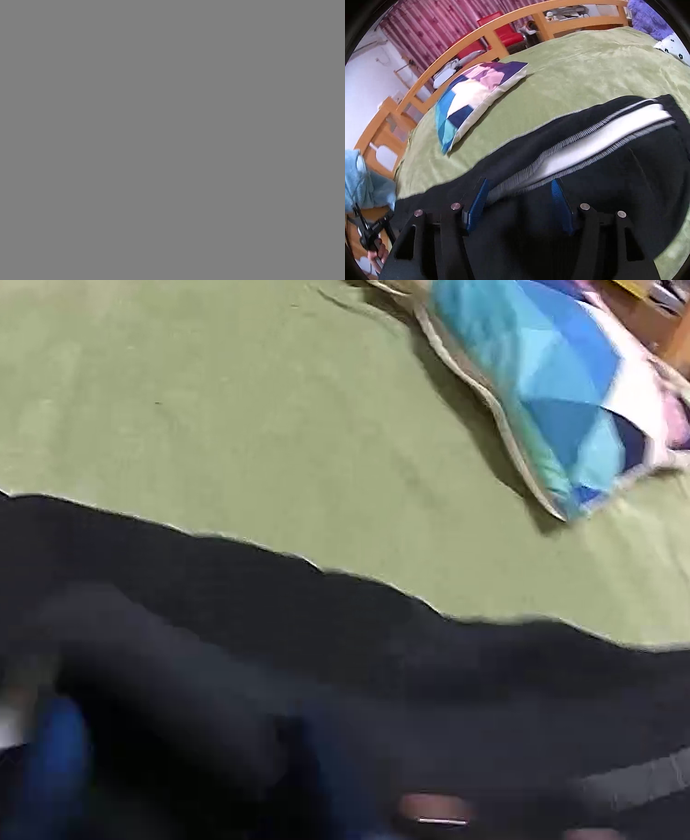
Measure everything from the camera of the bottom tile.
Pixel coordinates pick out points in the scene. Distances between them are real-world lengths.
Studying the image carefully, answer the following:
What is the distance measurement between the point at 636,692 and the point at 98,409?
0.340 metres

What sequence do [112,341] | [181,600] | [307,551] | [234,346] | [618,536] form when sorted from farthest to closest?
[618,536] → [234,346] → [112,341] → [307,551] → [181,600]

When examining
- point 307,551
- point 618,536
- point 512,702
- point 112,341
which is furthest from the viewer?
point 618,536

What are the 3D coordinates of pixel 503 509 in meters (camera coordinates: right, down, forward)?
(0.109, -0.033, 0.374)

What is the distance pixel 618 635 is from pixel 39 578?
0.345m

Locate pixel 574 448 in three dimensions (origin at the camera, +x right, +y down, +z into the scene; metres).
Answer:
(0.166, -0.075, 0.372)

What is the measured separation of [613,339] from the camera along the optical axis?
433 millimetres

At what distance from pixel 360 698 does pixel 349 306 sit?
15.16 inches

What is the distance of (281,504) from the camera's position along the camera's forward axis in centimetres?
29.4

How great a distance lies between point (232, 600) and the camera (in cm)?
21.7

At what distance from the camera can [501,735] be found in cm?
22.1

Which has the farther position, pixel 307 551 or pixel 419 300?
pixel 419 300

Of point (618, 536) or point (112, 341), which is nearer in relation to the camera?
point (112, 341)

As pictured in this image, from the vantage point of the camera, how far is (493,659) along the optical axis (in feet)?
0.806

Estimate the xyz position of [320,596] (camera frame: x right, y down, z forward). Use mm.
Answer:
(-10, 15, 236)

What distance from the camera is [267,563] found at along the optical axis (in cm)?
23.7

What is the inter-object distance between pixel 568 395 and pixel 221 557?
0.290m

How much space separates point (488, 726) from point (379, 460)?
186 mm

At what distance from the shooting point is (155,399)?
30.9cm

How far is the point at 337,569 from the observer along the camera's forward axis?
0.926 ft

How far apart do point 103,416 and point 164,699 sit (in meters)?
0.210

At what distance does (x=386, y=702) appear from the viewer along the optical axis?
0.696ft

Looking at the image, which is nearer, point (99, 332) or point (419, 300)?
point (99, 332)
